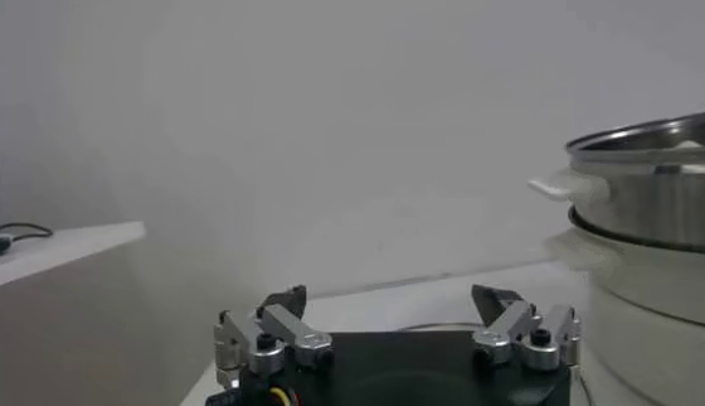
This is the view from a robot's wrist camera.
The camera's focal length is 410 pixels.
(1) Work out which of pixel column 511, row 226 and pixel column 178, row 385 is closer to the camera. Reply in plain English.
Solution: Pretty sure it's pixel column 511, row 226.
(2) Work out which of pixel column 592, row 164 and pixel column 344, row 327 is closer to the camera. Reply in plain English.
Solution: Pretty sure it's pixel column 592, row 164.
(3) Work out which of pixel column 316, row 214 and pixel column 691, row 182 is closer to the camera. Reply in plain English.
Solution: Pretty sure it's pixel column 691, row 182.
